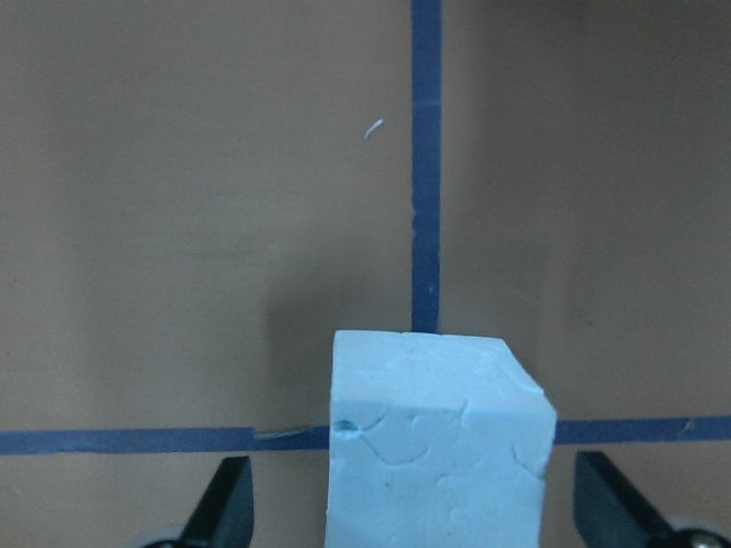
Quick one: depth of the spot at pixel [67, 355]?
Answer: Around 19.2 cm.
Range to the spot at pixel [486, 331]?
Answer: I'd say 19.3 cm.
How far from the camera would you say the spot at pixel [314, 354] is?
Answer: 19.4 cm, roughly.
I'd like the distance from the camera to the spot at pixel [585, 514].
Answer: About 13.9 cm.
For this image, determine the depth of the spot at pixel [78, 168].
Answer: Maybe 17.9 cm.
Tell me how far it is between the spot at pixel [78, 168] and the spot at pixel [200, 26].
Answer: About 6.3 cm apart.
Let me know whether the spot at pixel [573, 305] is farther from the camera than 40 cm. Return a boolean.
Answer: false
